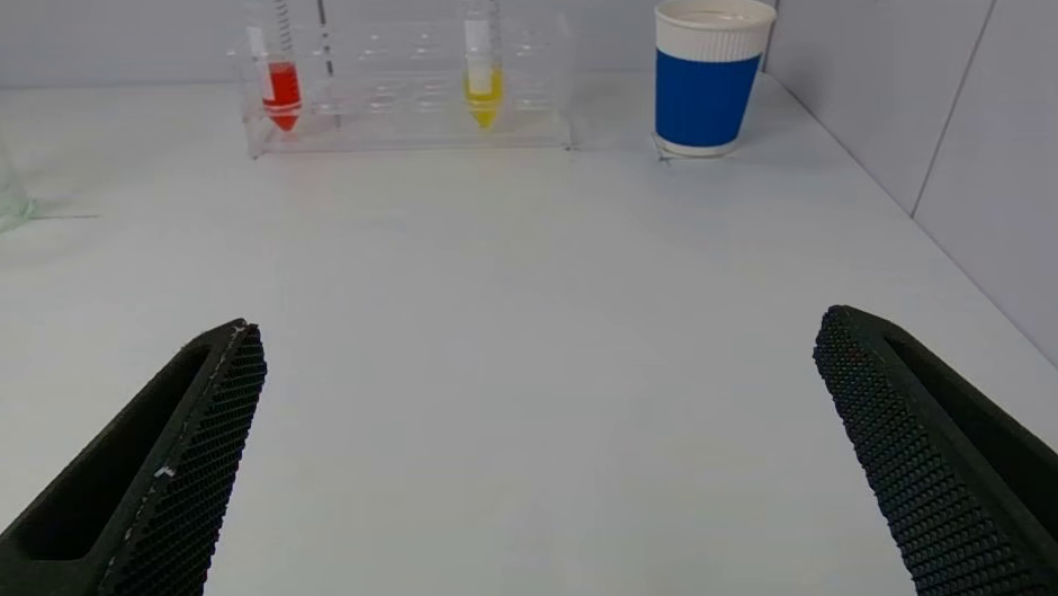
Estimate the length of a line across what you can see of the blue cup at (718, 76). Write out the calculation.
True size ≈ 6.4 cm
Edge pixels: (656, 76), (755, 76)
Apparent size = 755 - 656 = 99 px
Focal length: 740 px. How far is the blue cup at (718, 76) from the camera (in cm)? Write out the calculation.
Depth = focal length * true size / apparent size = 740 * 6.4 / 99 = 47.8 cm
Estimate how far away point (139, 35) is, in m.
0.66
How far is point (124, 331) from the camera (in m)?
0.37
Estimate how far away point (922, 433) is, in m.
0.09
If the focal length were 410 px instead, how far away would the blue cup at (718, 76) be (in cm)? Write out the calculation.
Depth = focal length * true size / apparent size = 410 * 6.4 / 99 = 26.5 cm
